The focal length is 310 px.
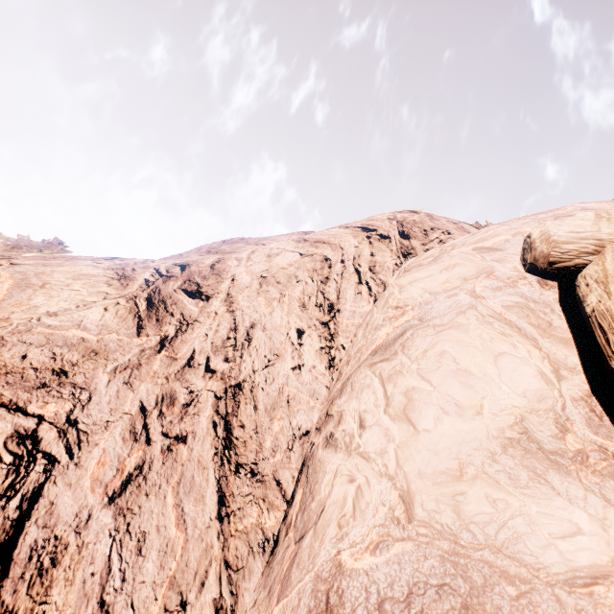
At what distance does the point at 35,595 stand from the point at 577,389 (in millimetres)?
2085

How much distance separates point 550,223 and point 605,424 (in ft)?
4.52

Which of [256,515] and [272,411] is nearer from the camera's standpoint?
[256,515]

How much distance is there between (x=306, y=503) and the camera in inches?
55.4

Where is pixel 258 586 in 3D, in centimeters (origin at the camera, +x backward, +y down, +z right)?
(-130, 119, -21)

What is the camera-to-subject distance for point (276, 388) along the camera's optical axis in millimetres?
2225

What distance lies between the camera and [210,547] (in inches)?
53.5

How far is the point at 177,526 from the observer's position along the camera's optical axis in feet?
4.45

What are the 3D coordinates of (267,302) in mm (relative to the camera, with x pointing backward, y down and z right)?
(-2842, -40, -369)

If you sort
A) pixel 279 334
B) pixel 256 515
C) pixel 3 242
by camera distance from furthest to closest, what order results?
pixel 3 242 → pixel 279 334 → pixel 256 515

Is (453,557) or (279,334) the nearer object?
(453,557)

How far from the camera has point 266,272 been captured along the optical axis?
3281 mm

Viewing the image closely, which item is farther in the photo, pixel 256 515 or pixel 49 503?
pixel 256 515

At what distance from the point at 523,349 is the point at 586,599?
0.95m

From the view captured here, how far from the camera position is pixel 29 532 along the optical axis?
107cm

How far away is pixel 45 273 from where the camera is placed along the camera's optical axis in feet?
7.55

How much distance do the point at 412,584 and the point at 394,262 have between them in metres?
3.06

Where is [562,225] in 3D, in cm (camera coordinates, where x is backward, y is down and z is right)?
(-193, -51, 161)

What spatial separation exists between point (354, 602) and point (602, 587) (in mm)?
611

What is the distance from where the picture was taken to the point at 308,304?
296 cm

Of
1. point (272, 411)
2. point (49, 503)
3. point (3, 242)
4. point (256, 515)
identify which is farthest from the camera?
point (3, 242)

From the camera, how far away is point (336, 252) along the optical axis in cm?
367

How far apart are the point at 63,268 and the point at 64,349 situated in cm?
124
